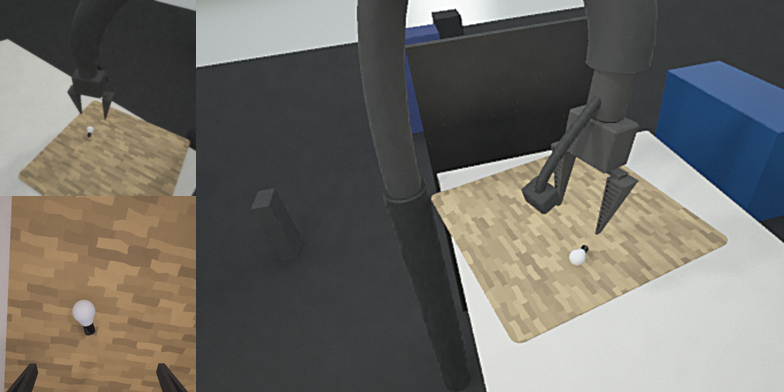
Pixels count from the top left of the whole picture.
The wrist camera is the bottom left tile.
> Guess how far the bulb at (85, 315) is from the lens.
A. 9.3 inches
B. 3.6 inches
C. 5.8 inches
C
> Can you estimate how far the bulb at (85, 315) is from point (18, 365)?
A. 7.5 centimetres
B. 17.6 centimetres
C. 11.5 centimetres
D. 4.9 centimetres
C
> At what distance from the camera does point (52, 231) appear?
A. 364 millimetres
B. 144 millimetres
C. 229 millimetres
B
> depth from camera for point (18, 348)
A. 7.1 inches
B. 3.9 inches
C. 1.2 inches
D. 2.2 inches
A
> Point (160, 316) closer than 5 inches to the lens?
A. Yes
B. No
B
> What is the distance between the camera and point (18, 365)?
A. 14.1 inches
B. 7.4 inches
B
